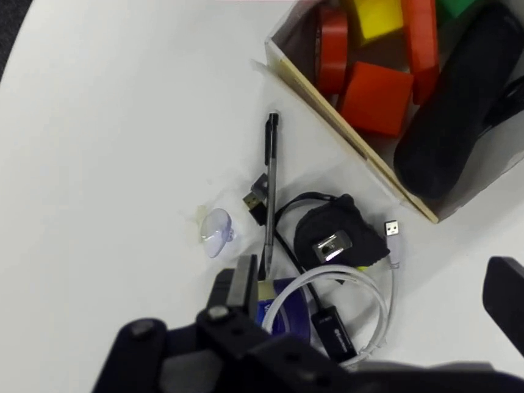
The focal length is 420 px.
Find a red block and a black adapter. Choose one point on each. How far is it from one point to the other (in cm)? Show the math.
Red block: pixel (377, 97), depth ≈ 32.6 cm
Black adapter: pixel (333, 334), depth ≈ 40.6 cm
Difference in the image plane ≈ 20.8 cm
Depth difference = 40.6 − 32.6 = 8.0 cm
Straight-line distance = √(difference in the image plane² + depth difference²) = √(20.8² + 8.0²) = 22.3 cm
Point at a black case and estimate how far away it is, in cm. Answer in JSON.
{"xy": [461, 103], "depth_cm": 30.2}
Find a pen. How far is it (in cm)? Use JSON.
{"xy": [272, 182], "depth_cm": 38.0}
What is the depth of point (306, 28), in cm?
35.7
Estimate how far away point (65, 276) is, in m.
0.405
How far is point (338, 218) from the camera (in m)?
0.365
